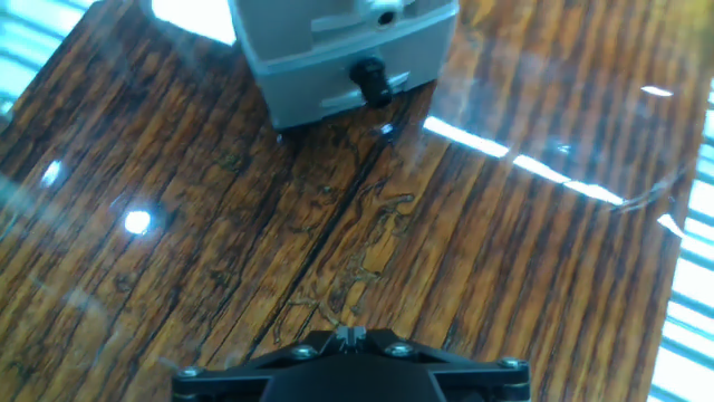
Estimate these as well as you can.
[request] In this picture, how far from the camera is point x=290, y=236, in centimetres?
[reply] Approximately 42.4 cm.
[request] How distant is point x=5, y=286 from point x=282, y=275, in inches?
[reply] That's roughly 8.7 in.
